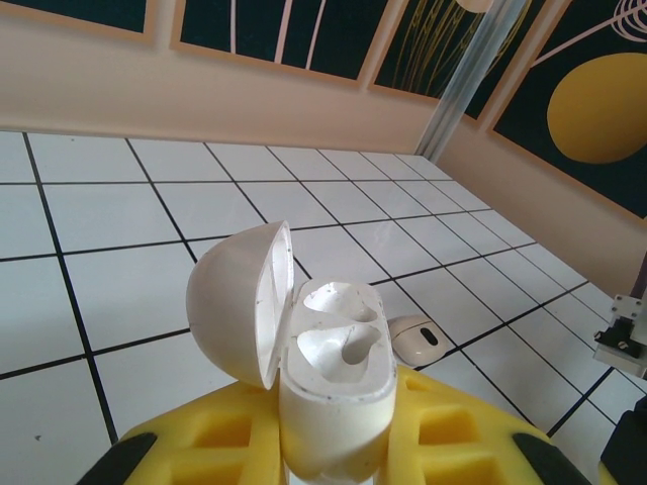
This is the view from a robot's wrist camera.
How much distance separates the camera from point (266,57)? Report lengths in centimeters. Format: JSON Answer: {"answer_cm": 56}
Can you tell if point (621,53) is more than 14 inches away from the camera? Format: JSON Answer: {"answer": true}
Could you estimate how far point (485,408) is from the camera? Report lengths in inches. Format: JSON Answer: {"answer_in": 3}
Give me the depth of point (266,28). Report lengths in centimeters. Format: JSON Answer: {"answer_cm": 54}
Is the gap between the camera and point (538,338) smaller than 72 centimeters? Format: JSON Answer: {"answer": true}
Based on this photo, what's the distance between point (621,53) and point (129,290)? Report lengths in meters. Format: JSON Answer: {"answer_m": 0.79}
